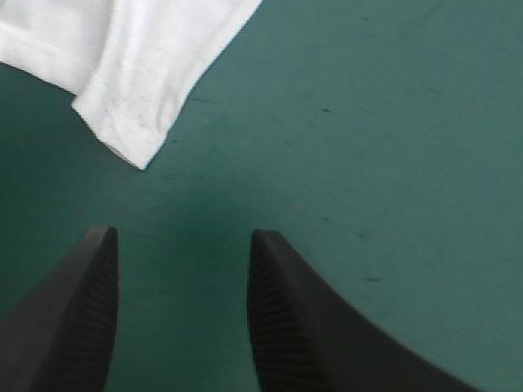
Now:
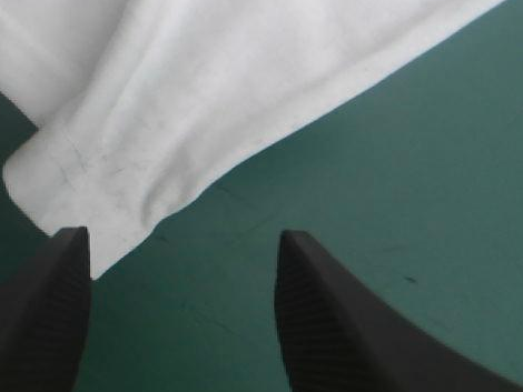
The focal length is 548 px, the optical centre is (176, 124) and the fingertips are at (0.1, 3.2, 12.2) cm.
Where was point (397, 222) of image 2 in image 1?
[302, 79]
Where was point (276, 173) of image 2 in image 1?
[222, 78]
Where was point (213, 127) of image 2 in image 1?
[178, 66]
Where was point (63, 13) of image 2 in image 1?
[81, 36]
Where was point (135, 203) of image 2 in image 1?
[151, 122]
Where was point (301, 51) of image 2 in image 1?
[208, 10]
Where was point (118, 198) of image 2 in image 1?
[140, 120]
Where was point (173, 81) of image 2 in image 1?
[148, 48]
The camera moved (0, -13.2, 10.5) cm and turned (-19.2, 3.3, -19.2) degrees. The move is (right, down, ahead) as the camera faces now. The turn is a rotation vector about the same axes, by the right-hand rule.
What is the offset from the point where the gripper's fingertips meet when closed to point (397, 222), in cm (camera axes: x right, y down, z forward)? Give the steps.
In image 1: (302, 79)
Lens distortion: small
Without the rotation = (302, 79) rotated by (19.2, -3.3, 19.2) degrees = (318, -70)
Shift in y = -70 - 222 = -292 px
Pixels from centre = -70 - 124 = -194 px
Depth = (focal length × move down - pixels from centre × move ahead) / shift = (548 × (-13.2) - (-194) × 10.5) / (-292) = (-7233.6 - (-2037)) / (-292) = -5196.6 / (-292) = 17.8 cm
Right of the camera = (x - centre x) × depth / focal length = (397 - 176) × 17.8 / 548 = 7.2 cm
Down from the camera = (y - centre y) × depth / focal length = (222 - 124) × 17.8 / 548 = 3.2 cm
From the fingertips = (right, down, depth) - fingertips = (7.2, 3.2, 17.8) - (0.1, 3.2, 12.2) = (7.1, 0.0, 5.6) cm
Between the fingers? no
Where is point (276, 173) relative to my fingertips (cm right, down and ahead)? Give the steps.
In image 1: (222, 78)
Lens distortion: small
Without the rotation = (222, 78) rotated by (19.2, -3.3, 19.2) degrees = (239, -101)
Shift in y = -101 - 173 = -274 px
Pixels from centre = -101 - 124 = -225 px
Depth = (focal length × move down - pixels from centre × move ahead) / shift = (548 × (-13.2) - (-225) × 10.5) / (-274) = (-7233.6 - (-2362.5)) / (-274) = -4871.1 / (-274) = 17.8 cm
Right of the camera = (x - centre x) × depth / focal length = (276 - 176) × 17.8 / 548 = 3.2 cm
Down from the camera = (y - centre y) × depth / focal length = (173 - 124) × 17.8 / 548 = 1.6 cm
From the fingertips = (right, down, depth) - fingertips = (3.2, 1.6, 17.8) - (0.1, 3.2, 12.2) = (3.1, -1.6, 5.6) cm
Between the fingers? no
